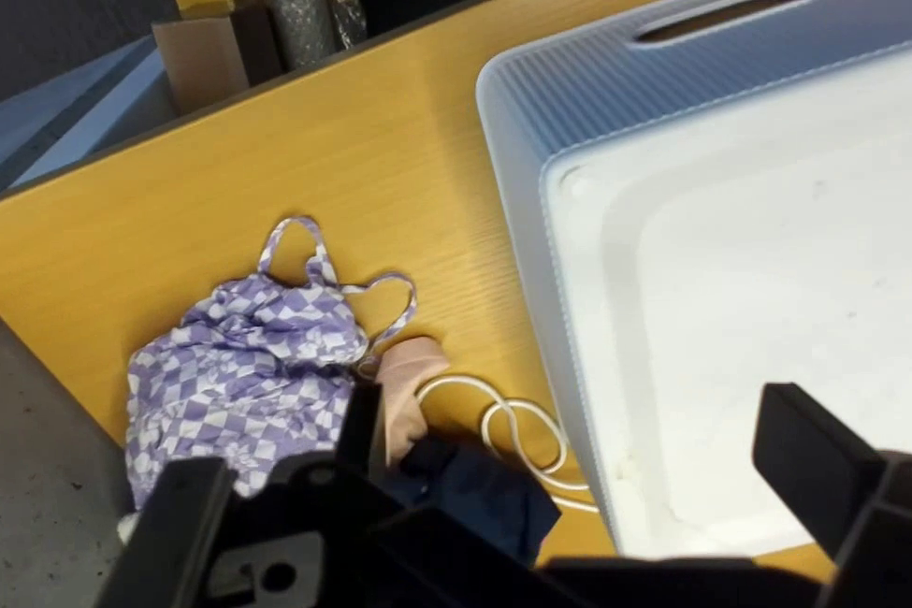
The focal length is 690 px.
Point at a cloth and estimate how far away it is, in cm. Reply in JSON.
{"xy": [238, 380], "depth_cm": 47.7}
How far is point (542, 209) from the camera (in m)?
0.342
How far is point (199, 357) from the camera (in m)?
0.484
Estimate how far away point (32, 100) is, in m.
0.940
